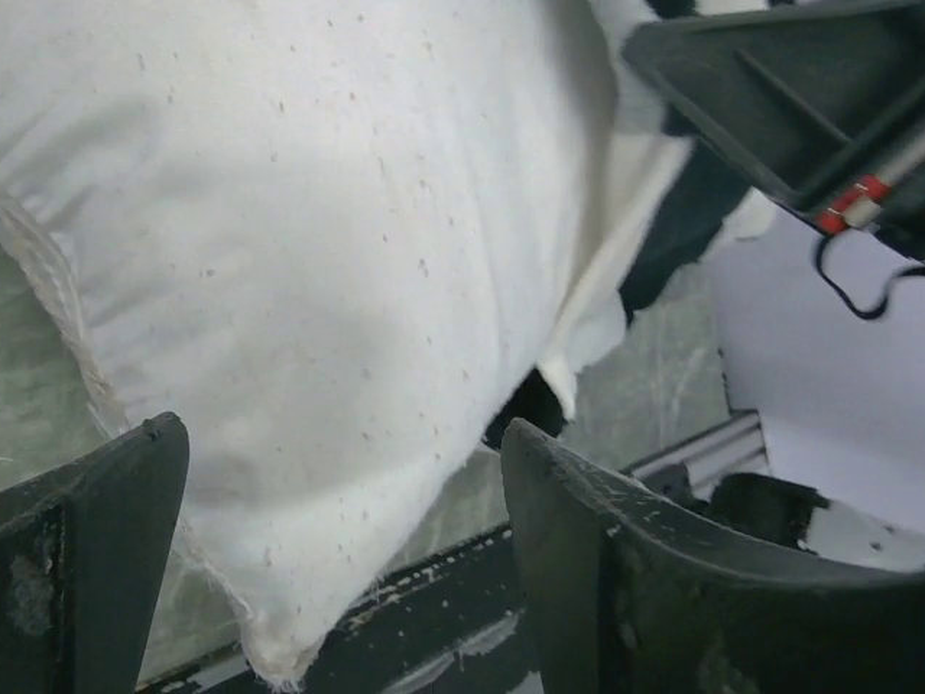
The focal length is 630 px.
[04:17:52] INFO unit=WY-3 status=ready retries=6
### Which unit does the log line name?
WY-3

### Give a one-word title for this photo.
Softness

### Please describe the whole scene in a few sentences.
A large white, pillow-like piece of fabric with small dark specks lies on a worn greenish surface, with dark gripper fingers reaching in from the bottom of the view. Black and white cloth is bunched up beside it, and a dark device with a red part and a thin black cord is at the upper right. A pale panel and some dark objects can be seen at the right side.

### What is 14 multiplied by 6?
84

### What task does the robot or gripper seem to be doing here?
It seems to be handling or picking up a soft white fabric item.

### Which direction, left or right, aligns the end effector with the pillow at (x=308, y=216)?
I'm going with left.

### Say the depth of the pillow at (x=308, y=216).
Roughly 20.5 centimeters from the viewpoint.

